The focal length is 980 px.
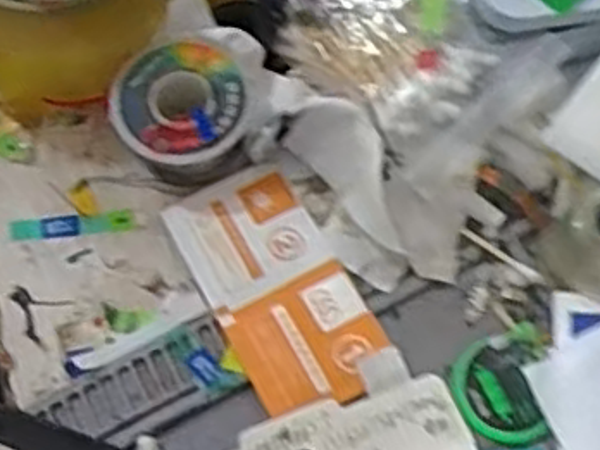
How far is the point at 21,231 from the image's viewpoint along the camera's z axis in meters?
0.38

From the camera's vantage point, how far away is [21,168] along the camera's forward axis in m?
0.39

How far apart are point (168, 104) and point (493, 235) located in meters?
0.13

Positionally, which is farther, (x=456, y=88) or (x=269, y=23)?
(x=269, y=23)

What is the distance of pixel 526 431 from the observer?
0.35m

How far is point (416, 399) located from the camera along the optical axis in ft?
1.14

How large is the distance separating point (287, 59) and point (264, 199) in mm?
63

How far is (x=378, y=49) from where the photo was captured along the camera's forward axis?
37.5 centimetres

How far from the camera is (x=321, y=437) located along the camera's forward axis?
34.1 centimetres

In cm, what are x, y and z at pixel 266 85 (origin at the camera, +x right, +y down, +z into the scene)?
(-1.3, -5.5, 38.5)

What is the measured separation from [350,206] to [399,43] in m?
0.06

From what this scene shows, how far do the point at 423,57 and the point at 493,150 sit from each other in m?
0.04

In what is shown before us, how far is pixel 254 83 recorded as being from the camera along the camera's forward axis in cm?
38.0

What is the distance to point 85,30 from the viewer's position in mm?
375

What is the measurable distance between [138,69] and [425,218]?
0.12 m

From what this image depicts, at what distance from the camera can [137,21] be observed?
37.7cm

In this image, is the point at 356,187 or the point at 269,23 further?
the point at 269,23

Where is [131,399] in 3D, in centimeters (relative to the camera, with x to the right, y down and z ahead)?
(-6.0, 6.2, 35.3)

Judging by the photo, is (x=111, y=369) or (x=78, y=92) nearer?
(x=111, y=369)

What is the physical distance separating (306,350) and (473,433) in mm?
65

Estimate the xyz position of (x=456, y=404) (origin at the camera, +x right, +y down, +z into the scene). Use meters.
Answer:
(0.054, 0.062, 0.348)
